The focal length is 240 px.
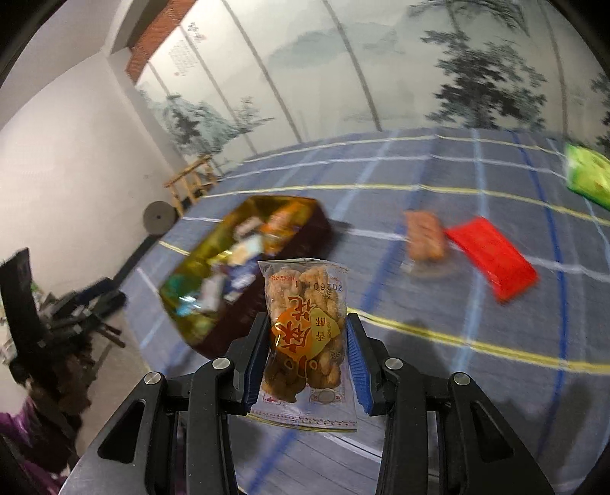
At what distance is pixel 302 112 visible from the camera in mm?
1112

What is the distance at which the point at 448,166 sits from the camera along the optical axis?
31.6 centimetres

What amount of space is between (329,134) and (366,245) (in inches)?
43.33

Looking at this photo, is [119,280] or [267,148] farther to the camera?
[119,280]

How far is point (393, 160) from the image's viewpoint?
0.397m

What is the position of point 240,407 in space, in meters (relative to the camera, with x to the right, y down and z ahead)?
(-0.022, 0.049, 0.064)

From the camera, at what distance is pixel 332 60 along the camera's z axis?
2.596 feet

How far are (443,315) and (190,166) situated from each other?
64.44 inches

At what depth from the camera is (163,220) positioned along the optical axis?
8.990 ft

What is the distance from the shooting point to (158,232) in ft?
8.882

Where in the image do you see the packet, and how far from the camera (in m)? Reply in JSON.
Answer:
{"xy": [305, 324], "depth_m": 0.108}

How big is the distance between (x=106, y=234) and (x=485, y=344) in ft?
11.178

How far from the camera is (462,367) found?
13.9 centimetres

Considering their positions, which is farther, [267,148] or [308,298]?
[267,148]

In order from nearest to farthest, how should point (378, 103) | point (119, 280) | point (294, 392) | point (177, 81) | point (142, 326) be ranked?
point (294, 392)
point (142, 326)
point (378, 103)
point (177, 81)
point (119, 280)

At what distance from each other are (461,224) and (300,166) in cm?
40.9

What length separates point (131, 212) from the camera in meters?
2.430

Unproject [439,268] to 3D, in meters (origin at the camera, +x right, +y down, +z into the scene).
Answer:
(0.134, 0.010, 0.210)
